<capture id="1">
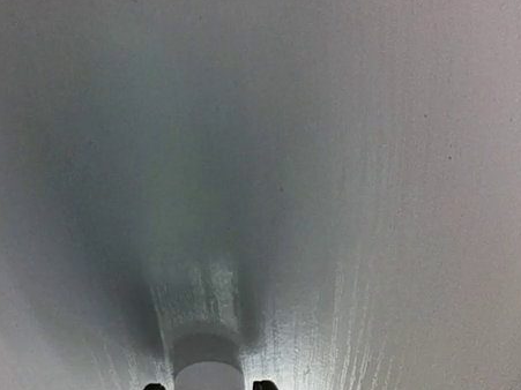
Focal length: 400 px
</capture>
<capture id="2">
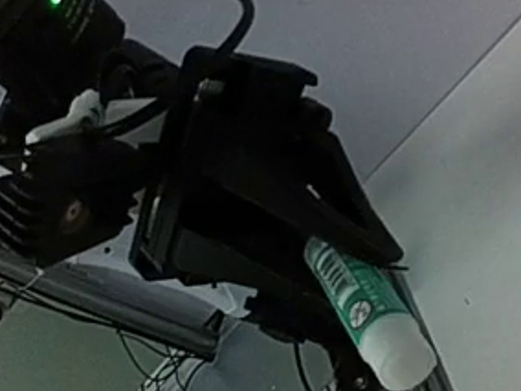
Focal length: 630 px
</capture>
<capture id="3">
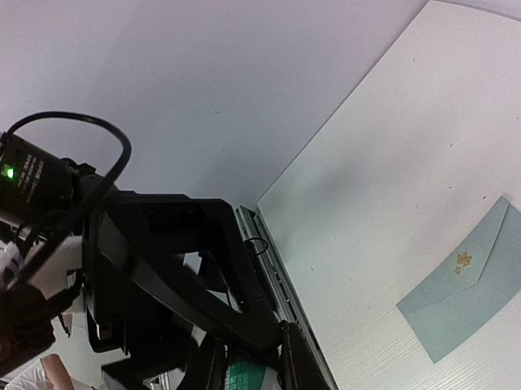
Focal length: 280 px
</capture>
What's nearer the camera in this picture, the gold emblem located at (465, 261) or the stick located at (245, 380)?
the stick
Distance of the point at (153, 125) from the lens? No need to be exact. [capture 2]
approximately 10 inches
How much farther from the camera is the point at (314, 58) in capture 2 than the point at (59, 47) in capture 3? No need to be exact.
13 inches
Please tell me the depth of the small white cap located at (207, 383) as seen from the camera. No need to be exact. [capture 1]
approximately 3 inches
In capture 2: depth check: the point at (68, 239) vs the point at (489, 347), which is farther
the point at (489, 347)
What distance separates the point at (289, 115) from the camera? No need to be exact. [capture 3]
approximately 24 inches
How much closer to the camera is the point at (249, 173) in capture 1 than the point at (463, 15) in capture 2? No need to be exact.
25 inches
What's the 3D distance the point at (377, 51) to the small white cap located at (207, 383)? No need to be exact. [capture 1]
approximately 3 inches
